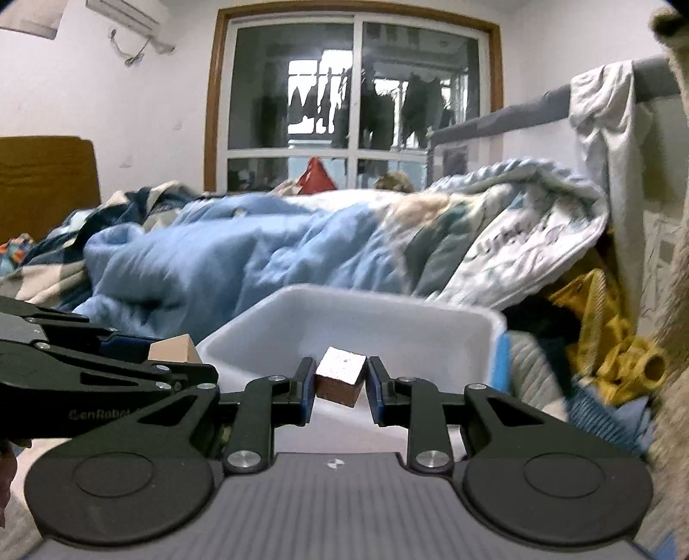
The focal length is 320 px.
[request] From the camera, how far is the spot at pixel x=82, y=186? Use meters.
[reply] approx. 1.336 m
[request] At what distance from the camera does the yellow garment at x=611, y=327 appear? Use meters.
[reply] approx. 0.290 m
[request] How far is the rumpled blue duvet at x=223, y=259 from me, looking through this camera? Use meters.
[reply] approx. 0.421 m
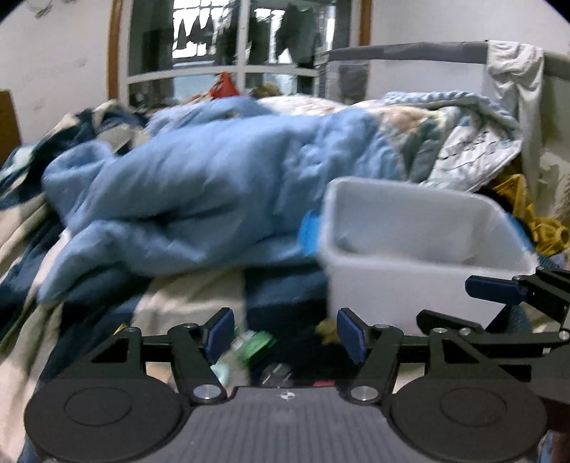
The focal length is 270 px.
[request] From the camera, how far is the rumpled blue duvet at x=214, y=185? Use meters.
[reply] approx. 0.307 m
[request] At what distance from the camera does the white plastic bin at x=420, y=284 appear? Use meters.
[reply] approx. 0.242 m
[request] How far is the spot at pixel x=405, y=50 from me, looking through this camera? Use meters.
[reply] approx. 0.666 m
